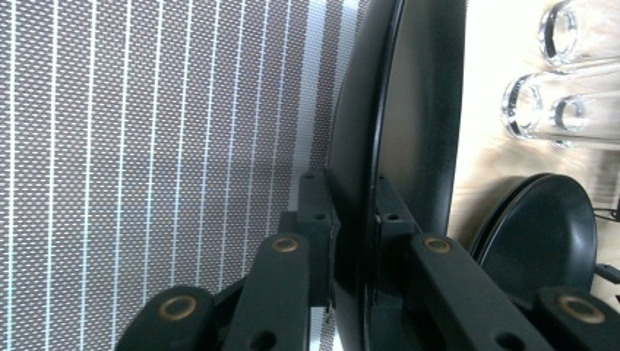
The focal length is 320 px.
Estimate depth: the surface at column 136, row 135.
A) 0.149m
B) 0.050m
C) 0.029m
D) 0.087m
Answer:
A
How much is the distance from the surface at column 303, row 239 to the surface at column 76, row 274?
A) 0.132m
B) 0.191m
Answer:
A
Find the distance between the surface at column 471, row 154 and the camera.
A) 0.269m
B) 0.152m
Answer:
A
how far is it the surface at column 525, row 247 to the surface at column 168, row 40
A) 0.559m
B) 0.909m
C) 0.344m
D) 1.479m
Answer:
C
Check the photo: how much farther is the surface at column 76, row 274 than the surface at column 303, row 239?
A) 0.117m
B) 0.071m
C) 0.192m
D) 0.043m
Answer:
B
